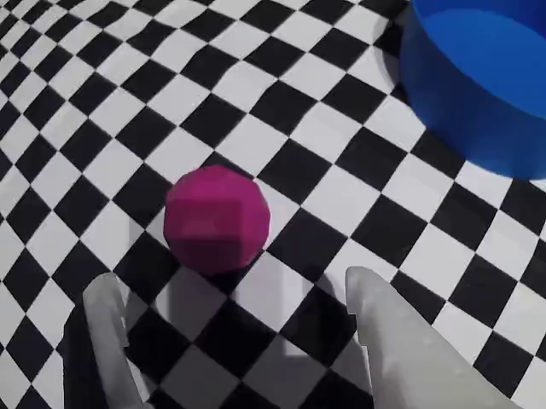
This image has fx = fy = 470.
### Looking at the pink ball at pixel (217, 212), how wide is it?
That'd be about 3.2 cm.

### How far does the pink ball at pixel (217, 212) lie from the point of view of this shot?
It's about 13.2 cm away.

